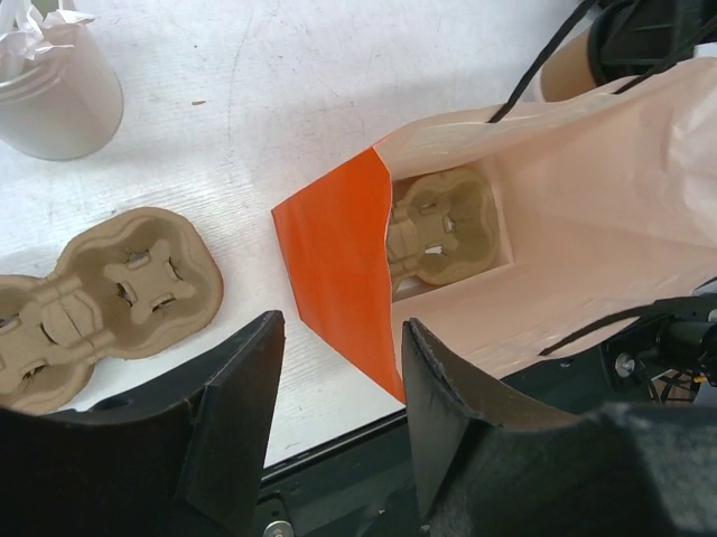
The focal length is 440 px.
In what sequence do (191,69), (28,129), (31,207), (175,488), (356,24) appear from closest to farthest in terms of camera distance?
1. (175,488)
2. (28,129)
3. (31,207)
4. (191,69)
5. (356,24)

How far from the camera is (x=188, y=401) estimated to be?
0.07m

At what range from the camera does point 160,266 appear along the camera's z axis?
1.220 feet

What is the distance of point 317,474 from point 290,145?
0.33m

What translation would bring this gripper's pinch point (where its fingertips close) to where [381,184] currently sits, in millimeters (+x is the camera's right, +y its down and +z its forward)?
(15, -52, 20)

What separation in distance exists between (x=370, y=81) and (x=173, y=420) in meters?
0.44

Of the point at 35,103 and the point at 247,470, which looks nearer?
the point at 247,470

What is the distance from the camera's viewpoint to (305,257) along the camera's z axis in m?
0.32

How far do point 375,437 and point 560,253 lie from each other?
0.26 metres

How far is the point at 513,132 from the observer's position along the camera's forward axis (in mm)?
251

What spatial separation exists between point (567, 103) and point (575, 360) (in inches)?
15.85

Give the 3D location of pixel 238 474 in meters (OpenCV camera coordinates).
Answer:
(-0.026, 0.045, 0.097)

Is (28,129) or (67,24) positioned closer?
(67,24)

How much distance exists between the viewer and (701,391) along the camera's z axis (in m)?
0.59

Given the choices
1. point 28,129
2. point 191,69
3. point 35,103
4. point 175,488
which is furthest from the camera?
point 191,69

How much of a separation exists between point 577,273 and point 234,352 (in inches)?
11.16

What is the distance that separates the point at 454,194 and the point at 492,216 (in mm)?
43

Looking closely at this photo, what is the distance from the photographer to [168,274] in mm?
373

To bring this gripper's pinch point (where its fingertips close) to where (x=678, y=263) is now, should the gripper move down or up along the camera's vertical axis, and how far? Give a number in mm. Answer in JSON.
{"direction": "up", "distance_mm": 23}

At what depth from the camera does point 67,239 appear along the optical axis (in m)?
0.37

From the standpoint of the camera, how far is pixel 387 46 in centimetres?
45.2

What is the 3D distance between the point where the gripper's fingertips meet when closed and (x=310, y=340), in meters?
0.29

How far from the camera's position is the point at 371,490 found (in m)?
0.45

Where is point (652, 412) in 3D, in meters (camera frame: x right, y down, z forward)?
(0.023, 0.011, 0.033)

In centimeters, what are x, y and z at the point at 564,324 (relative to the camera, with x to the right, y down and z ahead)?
(11.4, 2.8, 24.1)

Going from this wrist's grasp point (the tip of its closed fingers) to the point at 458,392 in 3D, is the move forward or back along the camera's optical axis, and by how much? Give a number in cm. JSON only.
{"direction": "back", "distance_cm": 6.7}

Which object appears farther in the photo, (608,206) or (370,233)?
(608,206)
